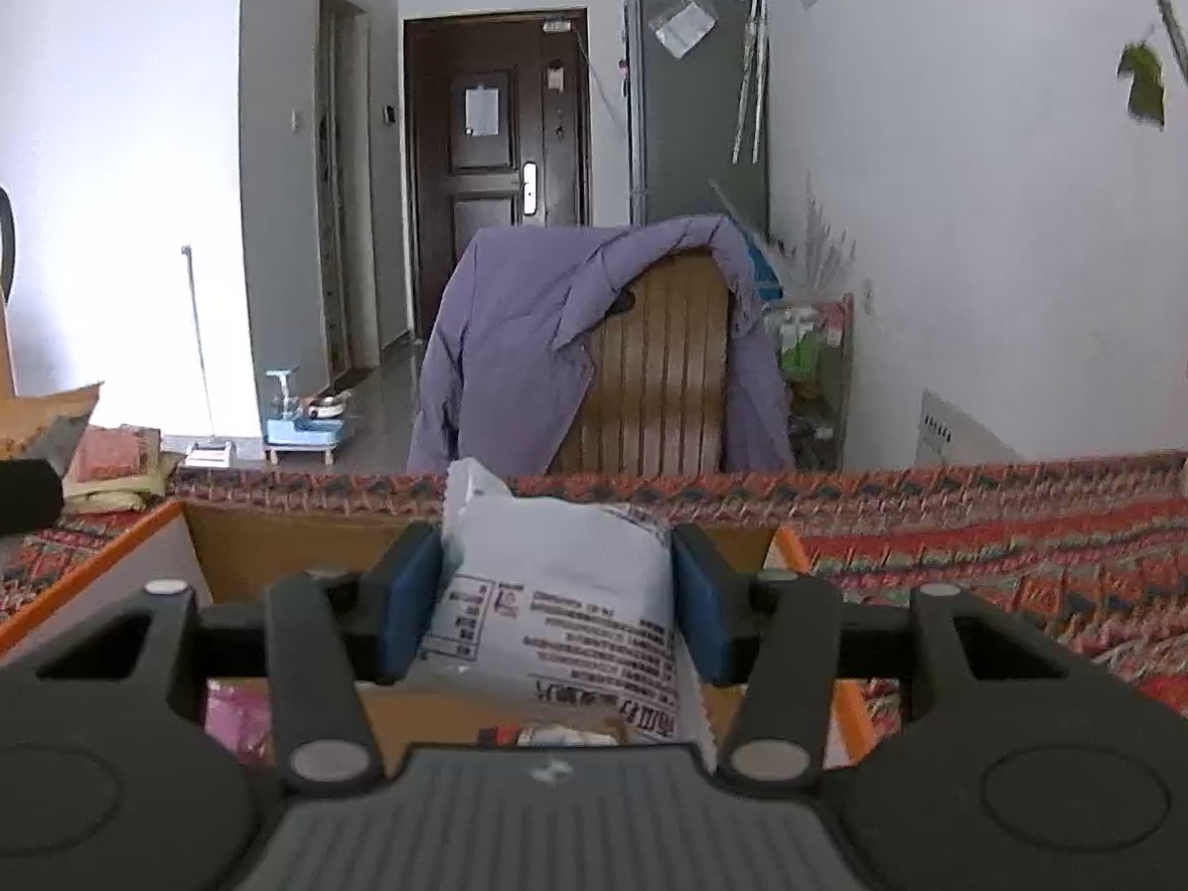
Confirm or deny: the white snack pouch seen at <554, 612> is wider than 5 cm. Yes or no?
No
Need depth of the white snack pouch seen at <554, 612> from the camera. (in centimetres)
11.4 cm or so.
